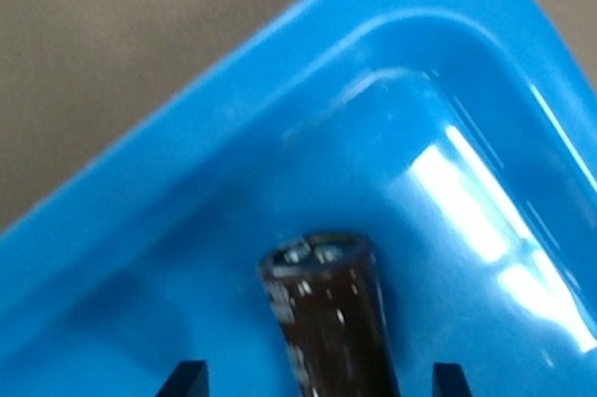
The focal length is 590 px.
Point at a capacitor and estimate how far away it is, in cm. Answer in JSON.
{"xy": [336, 365], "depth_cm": 14.2}
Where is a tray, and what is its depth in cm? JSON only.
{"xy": [596, 211], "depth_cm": 13.9}
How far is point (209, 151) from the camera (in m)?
0.123
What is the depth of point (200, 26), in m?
0.149
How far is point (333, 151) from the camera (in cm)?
15.6
